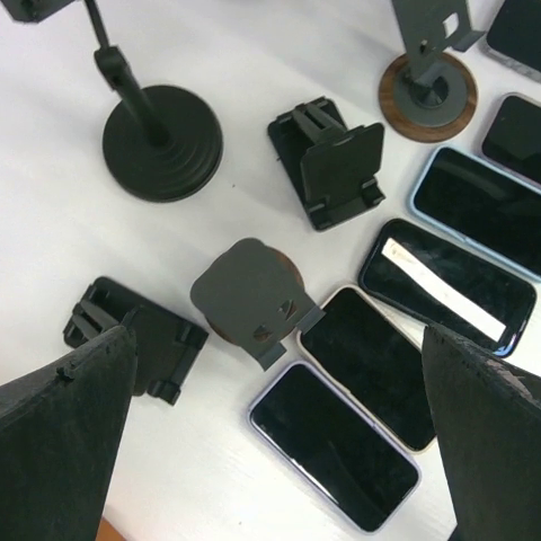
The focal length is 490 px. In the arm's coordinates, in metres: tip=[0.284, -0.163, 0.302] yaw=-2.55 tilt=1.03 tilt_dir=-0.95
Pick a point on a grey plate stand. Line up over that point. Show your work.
Grey plate stand: at (255, 298)
Spot straight below the gripper: (296, 340)
Gap right in the image ≈ -0.029 m
Gap up in the image ≈ 0.032 m
Image right, in the arm's axes = (cos(yaw), sin(yaw)) = (cos(-2.55), sin(-2.55)) = (-0.830, -0.558)
Image up, in the arm's axes = (-sin(yaw), cos(yaw)) = (0.558, -0.830)
Move = gap right × image right + gap up × image up = -0.029 × (-0.830, -0.558) + 0.032 × (0.558, -0.830) = (0.042, -0.010) m
New position = tip + move = (0.284, -0.163) + (0.042, -0.010) = (0.326, -0.173) m
Length of the move = √(0.042² + (-0.010)²) = 0.043 m
Lined up before the move (within 0.02 m)? 0.043 ≥ 0.02, so no
